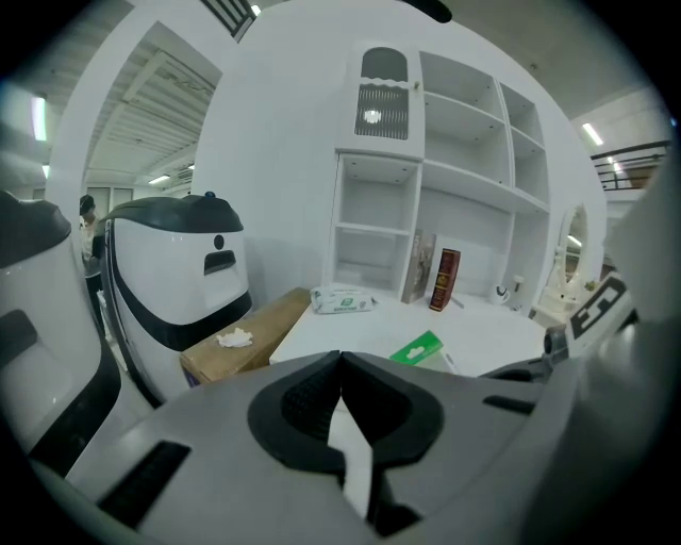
What is the range offset of point (x=217, y=227) behind point (x=396, y=331) in centimeters?
Answer:
11.0
how far away is point (x=202, y=360) from the camera in this shot
Measure in centimeters.
Answer:
27.9
Report the depth value at point (x=413, y=312). Measure in centimeters.
Answer:
49.8
